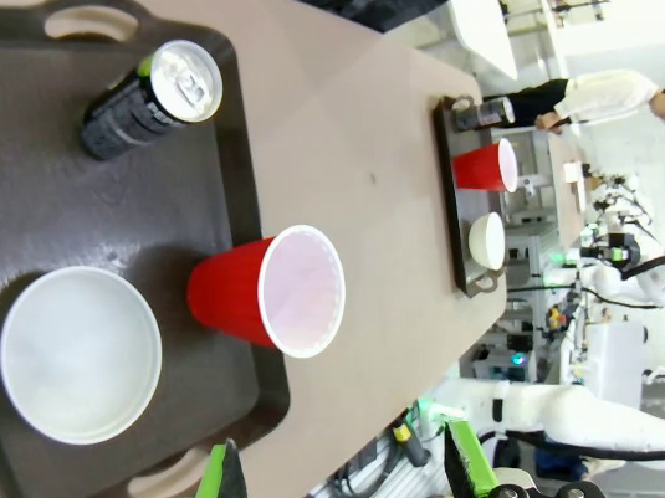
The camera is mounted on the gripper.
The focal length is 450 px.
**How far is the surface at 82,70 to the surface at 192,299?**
About 21.2 cm.

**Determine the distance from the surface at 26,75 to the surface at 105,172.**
roughly 10.1 cm

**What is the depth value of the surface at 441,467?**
Approximately 110.0 cm.

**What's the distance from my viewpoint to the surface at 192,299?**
Estimated at 36.5 cm.

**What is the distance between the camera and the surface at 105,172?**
The depth is 31.5 cm.

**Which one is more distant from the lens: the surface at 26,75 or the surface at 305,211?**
The surface at 305,211, I'd say.

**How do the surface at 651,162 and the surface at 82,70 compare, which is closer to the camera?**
It's the surface at 82,70.

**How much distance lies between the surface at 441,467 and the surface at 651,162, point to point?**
The distance is about 475.1 cm.

